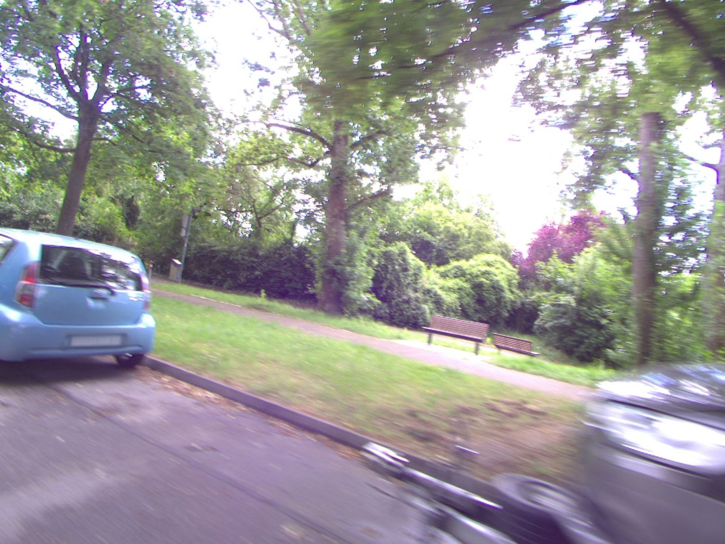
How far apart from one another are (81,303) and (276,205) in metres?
22.5

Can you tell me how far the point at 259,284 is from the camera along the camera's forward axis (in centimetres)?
2383

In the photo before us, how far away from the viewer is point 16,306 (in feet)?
15.2

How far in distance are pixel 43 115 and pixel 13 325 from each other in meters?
17.0

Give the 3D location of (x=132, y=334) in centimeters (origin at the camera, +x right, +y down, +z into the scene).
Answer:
(-275, 72, 545)

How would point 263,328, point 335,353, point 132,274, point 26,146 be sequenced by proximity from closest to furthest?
point 132,274 → point 335,353 → point 263,328 → point 26,146

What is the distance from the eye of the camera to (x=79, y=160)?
1408 centimetres

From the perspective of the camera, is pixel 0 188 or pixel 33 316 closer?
pixel 33 316

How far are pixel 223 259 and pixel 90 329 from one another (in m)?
19.7

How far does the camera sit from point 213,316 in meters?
10.6

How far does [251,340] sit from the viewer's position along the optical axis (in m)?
7.91

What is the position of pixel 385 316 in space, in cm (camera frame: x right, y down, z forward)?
(109, 205, 2145)

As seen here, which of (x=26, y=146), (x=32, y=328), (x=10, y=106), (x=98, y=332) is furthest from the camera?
(x=26, y=146)

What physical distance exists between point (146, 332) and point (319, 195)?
15843 millimetres

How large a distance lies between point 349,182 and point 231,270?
10.2 metres

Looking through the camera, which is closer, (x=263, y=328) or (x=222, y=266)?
(x=263, y=328)

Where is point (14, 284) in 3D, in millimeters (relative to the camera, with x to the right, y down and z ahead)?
(-3484, 120, 4647)

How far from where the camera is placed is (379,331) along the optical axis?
13.4 meters

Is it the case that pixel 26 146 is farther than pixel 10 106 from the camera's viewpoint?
Yes

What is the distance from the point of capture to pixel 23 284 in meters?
4.66

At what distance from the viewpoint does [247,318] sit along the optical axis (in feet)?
36.7

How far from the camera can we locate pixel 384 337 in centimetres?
1234

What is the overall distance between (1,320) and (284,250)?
61.7 feet
